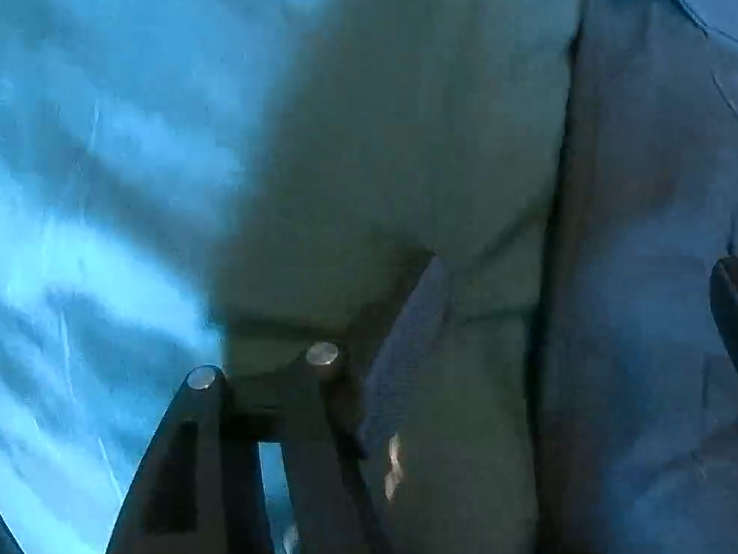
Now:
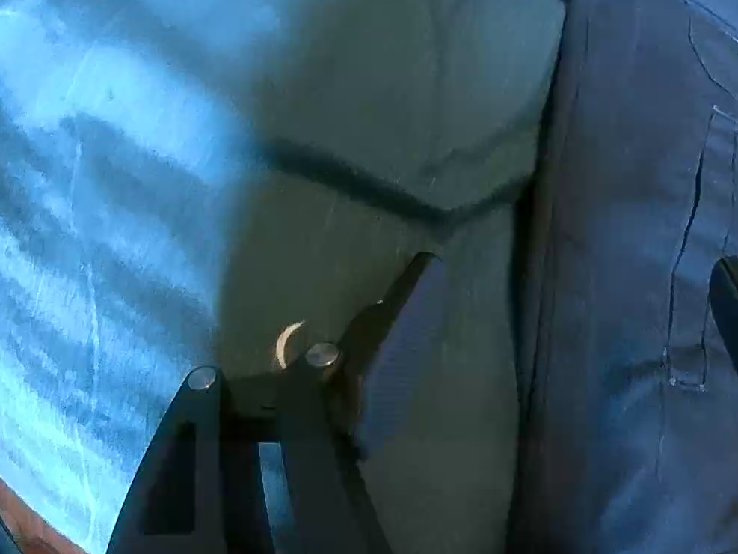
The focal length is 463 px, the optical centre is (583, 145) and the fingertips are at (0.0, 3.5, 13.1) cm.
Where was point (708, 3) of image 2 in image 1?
[728, 28]
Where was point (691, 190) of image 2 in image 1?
[723, 228]
